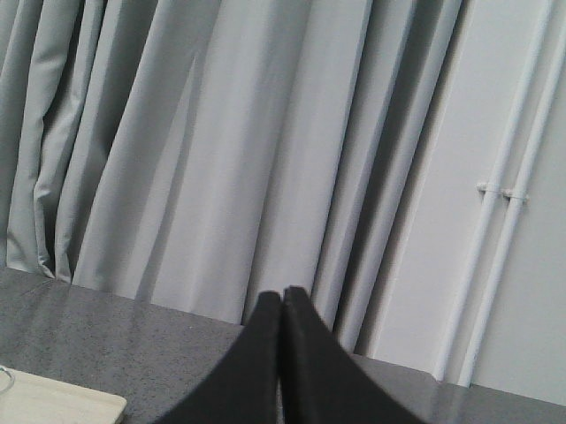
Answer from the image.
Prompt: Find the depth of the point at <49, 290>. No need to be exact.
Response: Around 27 in.

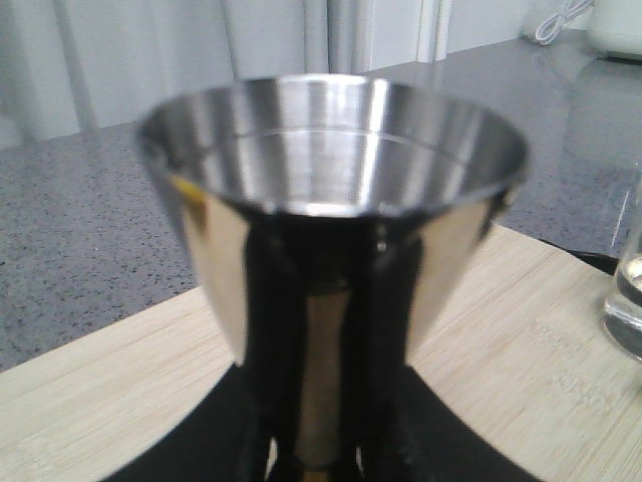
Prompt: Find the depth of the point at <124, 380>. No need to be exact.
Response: Around 7 in.

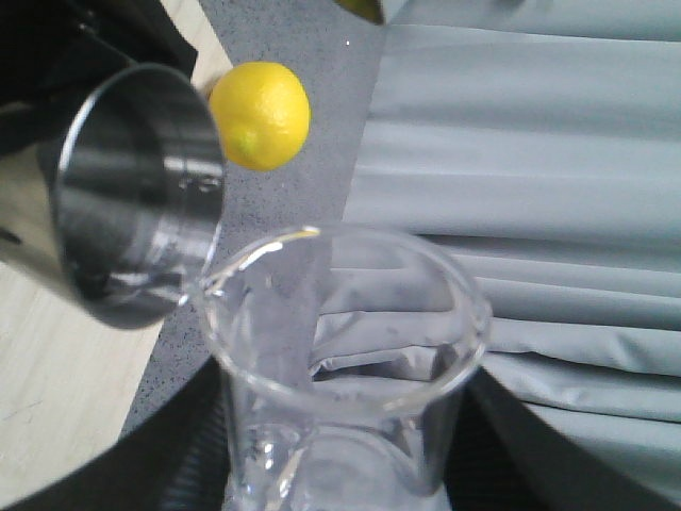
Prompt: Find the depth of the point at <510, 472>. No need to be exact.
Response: Around 3 in.

